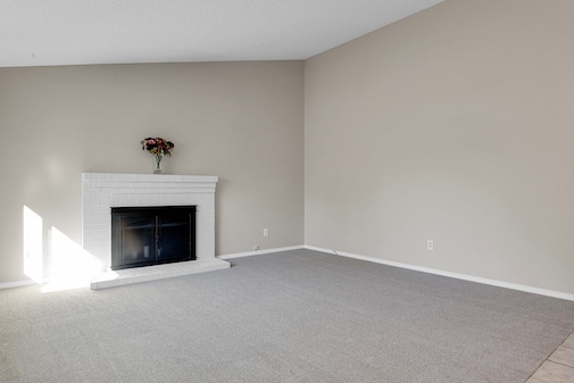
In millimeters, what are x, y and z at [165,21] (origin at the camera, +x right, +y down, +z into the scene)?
(-1149, -1614, 3650)

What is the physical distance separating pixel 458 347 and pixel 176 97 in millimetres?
4543

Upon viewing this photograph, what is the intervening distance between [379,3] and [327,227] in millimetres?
3406

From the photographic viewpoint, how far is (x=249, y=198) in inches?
243

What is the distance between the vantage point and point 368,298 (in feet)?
12.5

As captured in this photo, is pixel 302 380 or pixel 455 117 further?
pixel 455 117

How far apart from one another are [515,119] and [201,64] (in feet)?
13.7

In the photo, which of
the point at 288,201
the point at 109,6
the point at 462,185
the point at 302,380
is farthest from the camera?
the point at 288,201

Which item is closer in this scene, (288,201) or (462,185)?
(462,185)

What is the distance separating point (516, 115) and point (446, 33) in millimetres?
1359

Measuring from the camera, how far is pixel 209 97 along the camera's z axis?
5.76 meters

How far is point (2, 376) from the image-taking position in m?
2.29

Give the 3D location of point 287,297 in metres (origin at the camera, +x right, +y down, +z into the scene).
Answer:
(0.00, 1.02, 3.83)

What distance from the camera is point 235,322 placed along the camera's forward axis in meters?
3.15

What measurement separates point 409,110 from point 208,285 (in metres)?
3.34

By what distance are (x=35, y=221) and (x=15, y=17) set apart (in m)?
2.34

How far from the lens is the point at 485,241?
14.3 feet

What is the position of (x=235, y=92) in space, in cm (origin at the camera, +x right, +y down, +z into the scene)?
(-79, -154, 603)

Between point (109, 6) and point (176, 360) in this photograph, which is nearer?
point (176, 360)

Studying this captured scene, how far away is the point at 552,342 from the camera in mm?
2740

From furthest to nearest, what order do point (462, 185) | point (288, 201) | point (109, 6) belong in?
point (288, 201) → point (462, 185) → point (109, 6)

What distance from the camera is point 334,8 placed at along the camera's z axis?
14.3ft

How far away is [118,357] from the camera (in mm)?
2523
